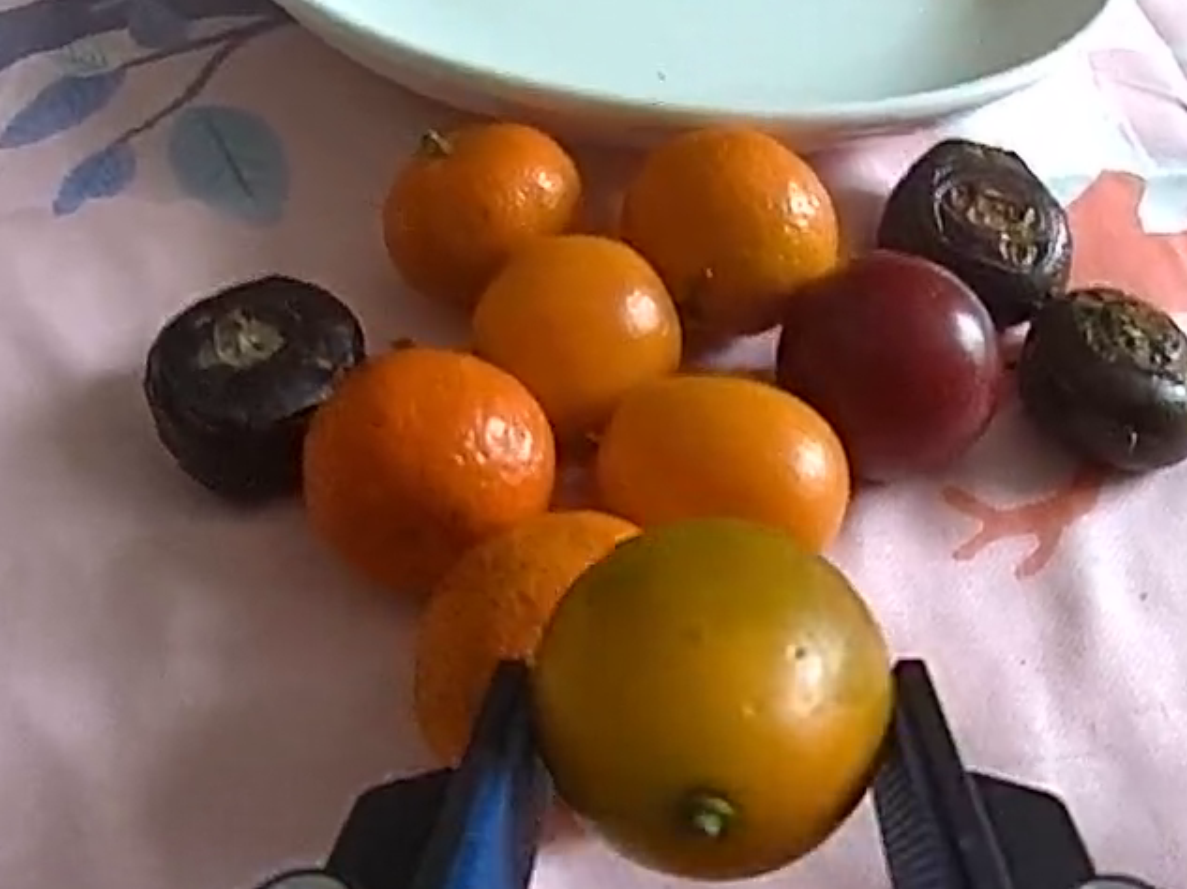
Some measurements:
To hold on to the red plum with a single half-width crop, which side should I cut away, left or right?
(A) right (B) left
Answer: (B)
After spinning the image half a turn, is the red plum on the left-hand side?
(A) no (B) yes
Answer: (B)
